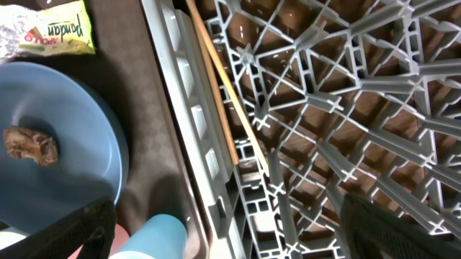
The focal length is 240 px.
Prompt: gripper needs to avoid the bowl at 50,104 — move left or right?
Response: right

Prompt: Does a leftward translation of the gripper move it away from the yellow-green snack wrapper at 58,35?
Response: nope

Prompt: Compared with the yellow-green snack wrapper at 58,35, is the bowl at 50,104 down or up in the picture?
Response: down

Prompt: If the gripper moves 100 mm forward, will its fingertips undershoot the bowl at 50,104?
Response: yep

